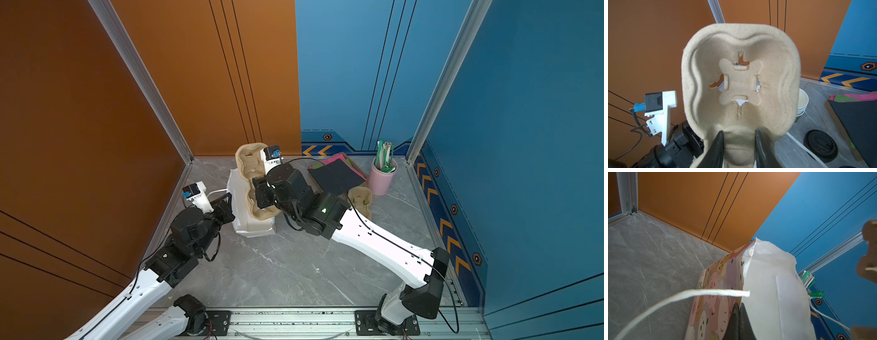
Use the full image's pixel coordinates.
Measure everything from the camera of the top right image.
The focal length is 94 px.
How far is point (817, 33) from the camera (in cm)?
41.3
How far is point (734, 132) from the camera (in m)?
0.09
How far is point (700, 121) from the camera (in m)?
0.09
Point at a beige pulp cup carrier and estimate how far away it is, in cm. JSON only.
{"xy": [740, 81], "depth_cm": 12.5}
